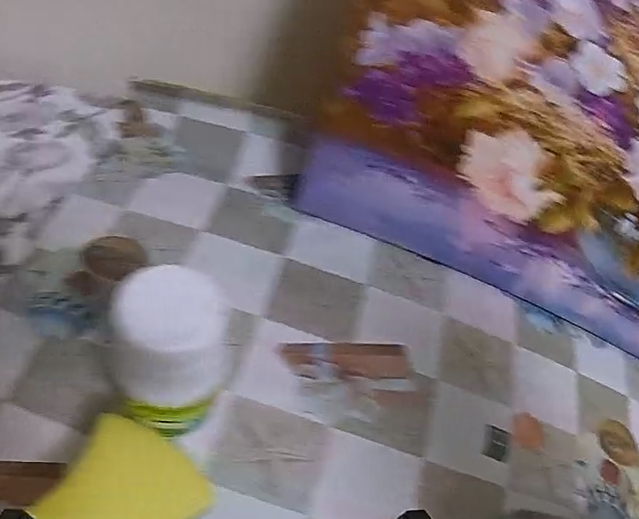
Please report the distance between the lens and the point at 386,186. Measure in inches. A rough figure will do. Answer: The point at 386,186 has a depth from the camera of 16 inches.
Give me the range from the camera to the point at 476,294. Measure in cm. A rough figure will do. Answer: The distance from the camera to the point at 476,294 is 43 centimetres.
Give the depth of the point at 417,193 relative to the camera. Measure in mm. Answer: The estimated depth of the point at 417,193 from the camera is 418 millimetres.
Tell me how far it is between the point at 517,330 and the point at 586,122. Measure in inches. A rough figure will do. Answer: distance from the point at 517,330 to the point at 586,122 is roughly 7 inches
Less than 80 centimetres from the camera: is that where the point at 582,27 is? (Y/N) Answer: Y.
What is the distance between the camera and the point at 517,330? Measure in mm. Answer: Along the camera's viewing axis, the point at 517,330 is 420 millimetres out.
